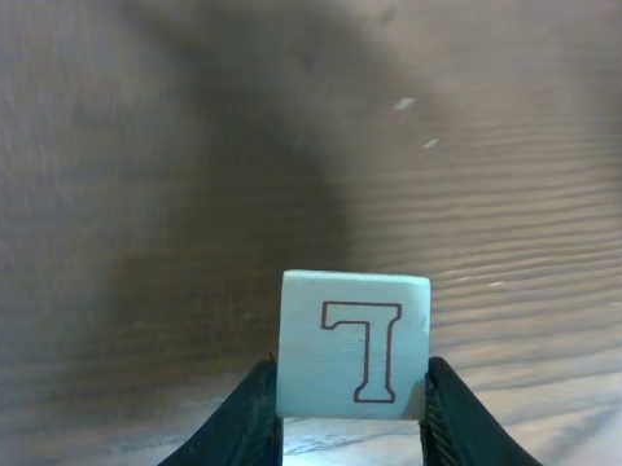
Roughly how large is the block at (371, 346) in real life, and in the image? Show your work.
True span ≈ 3.0 cm
Edge pixels: (280, 342), (427, 349)
Apparent span = √((427 − 280)² + (349 − 342)²) = 147 px
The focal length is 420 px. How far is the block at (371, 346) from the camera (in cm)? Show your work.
Depth = focal length × true span / apparent span = 420 × 3.0 / 147 = 8.6 cm
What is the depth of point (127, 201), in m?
0.13
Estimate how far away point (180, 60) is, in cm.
13.7
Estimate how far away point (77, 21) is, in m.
0.13
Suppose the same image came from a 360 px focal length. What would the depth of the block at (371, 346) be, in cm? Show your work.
Depth = focal length × true span / apparent span = 360 × 3.0 / 147 = 7.3 cm
